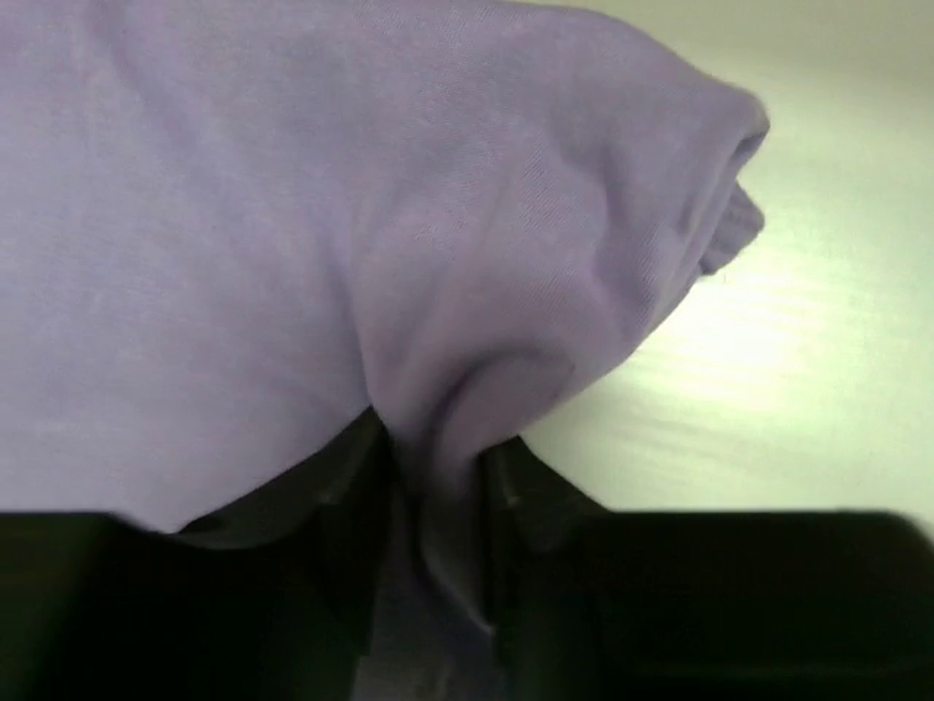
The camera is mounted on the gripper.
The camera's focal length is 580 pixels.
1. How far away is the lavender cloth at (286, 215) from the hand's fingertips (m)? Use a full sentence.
From the fingertips, the distance to the lavender cloth comes to 0.069 meters.
